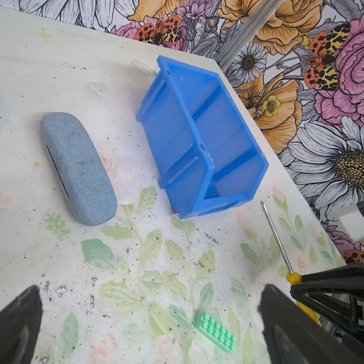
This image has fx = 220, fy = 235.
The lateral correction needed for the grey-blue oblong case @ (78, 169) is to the left.
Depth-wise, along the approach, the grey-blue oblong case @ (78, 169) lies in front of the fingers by 19.7 centimetres.
